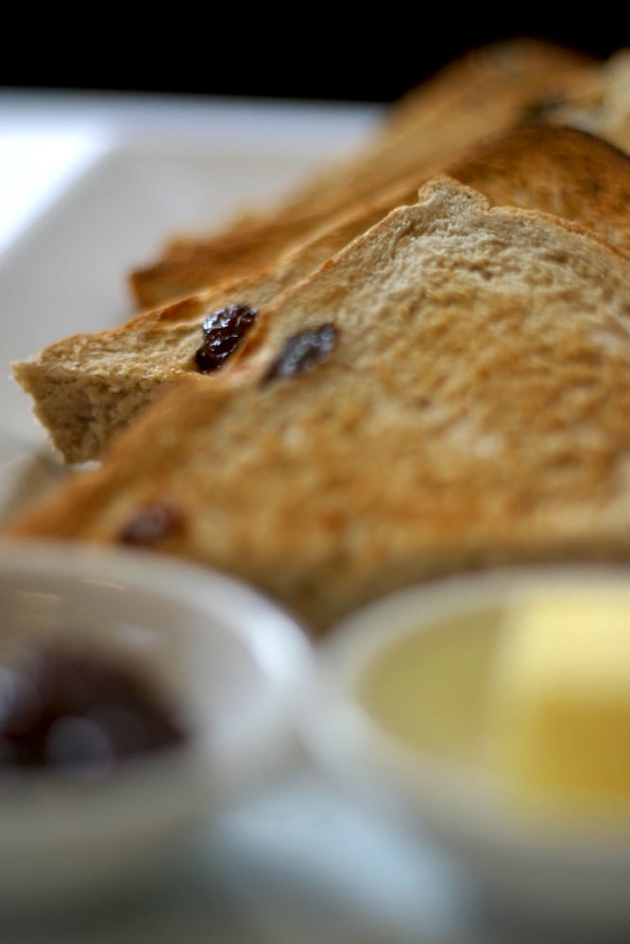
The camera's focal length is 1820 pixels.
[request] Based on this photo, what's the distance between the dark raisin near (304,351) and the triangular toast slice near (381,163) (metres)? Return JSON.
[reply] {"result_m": 0.128}
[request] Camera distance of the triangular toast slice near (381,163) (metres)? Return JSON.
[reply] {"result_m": 0.369}
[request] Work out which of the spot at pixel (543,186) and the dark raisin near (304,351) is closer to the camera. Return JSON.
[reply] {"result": "dark raisin near (304,351)"}
